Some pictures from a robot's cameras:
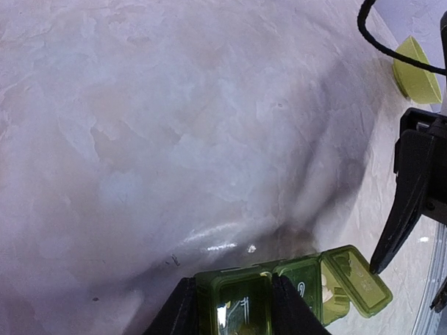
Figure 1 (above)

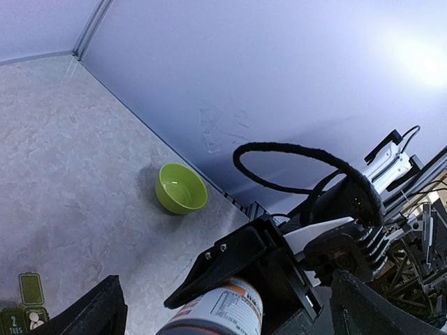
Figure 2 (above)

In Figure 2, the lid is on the left.
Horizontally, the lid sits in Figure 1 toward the right.
